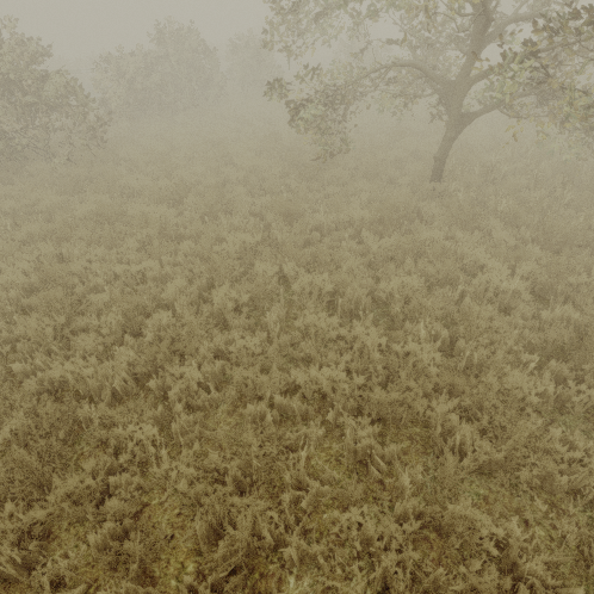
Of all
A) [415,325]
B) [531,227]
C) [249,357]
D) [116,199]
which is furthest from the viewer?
[116,199]

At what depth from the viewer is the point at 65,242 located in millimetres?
7525

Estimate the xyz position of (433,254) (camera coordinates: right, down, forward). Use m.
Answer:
(2.34, -0.72, 6.66)

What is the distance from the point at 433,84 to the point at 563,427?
25.7 feet

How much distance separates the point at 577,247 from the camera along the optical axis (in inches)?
290

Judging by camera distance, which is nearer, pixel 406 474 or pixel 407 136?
pixel 406 474

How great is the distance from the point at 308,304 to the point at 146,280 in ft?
10.8

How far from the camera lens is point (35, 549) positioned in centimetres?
317

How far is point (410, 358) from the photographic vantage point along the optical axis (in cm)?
473

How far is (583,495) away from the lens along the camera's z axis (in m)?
3.73

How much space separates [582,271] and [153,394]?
22.6ft

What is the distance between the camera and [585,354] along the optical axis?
473 cm

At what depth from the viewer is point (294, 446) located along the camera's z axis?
165 inches

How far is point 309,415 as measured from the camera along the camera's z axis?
4.49 meters

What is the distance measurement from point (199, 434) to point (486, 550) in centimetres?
301

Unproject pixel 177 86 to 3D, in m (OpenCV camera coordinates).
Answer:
(-5.98, -10.42, 19.11)

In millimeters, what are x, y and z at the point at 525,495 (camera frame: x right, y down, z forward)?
(2230, 1949, 3737)

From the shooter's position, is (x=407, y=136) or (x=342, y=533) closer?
(x=342, y=533)

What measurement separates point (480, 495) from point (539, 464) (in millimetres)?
630

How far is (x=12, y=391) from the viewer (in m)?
4.80

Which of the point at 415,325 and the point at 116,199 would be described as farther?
the point at 116,199

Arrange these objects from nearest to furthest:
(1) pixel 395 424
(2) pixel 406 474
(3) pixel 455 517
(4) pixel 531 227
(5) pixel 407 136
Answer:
(3) pixel 455 517, (2) pixel 406 474, (1) pixel 395 424, (4) pixel 531 227, (5) pixel 407 136

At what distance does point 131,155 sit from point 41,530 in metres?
11.0
